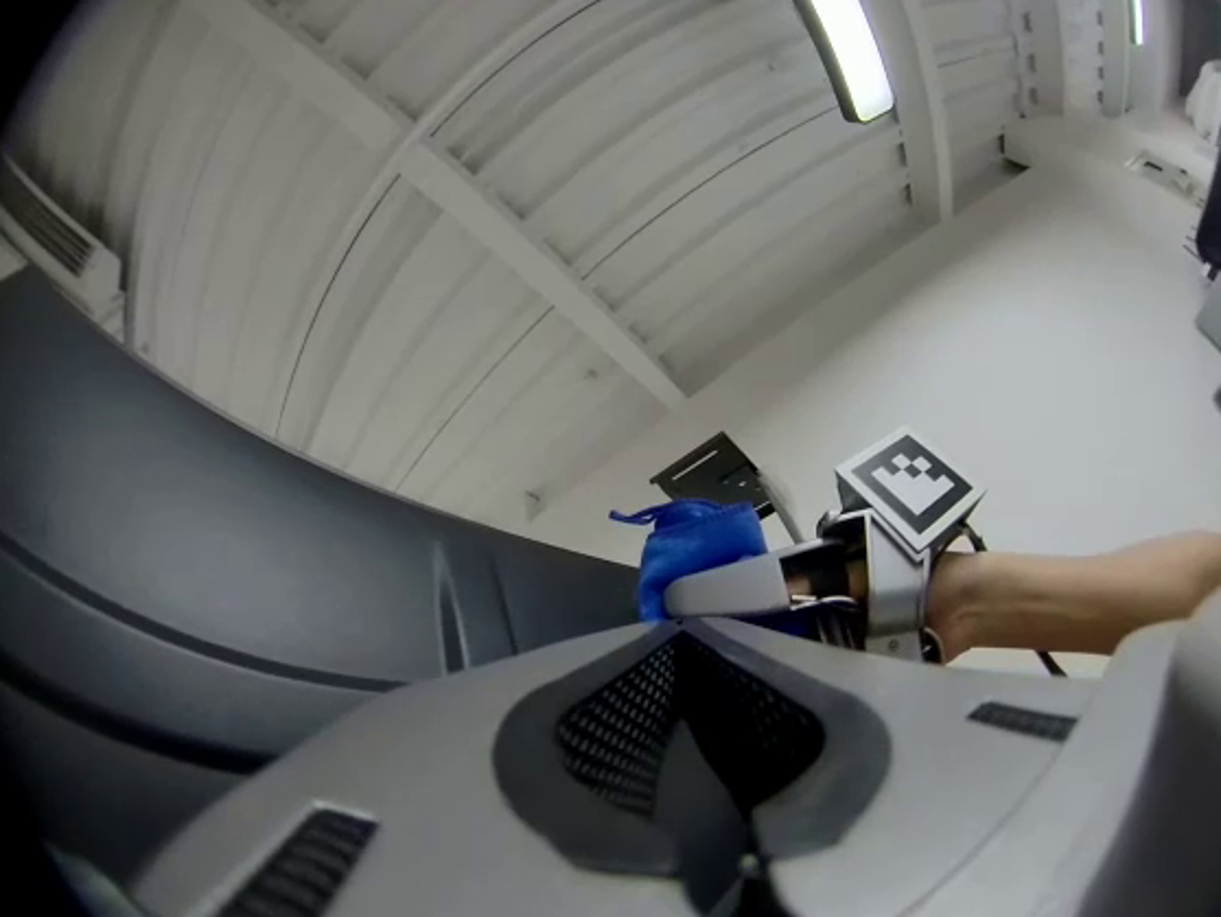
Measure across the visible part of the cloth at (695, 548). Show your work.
Real size ≈ 8.0 cm
Opposite edges: (639, 565), (761, 529)
Size in pixels = √((761 - 639)² + (565 - 529)²) = 127 px
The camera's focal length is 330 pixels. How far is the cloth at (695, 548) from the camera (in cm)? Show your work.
Depth = focal length · real size / size in pixels = 330 · 8.0 / 127 = 20.8 cm
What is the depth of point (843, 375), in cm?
115.3
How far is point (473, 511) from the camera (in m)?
1.866
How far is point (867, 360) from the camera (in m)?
1.122
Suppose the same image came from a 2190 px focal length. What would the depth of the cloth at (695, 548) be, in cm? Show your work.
Depth = focal length · real size / size in pixels = 2190 · 8.0 / 127 = 138.0 cm
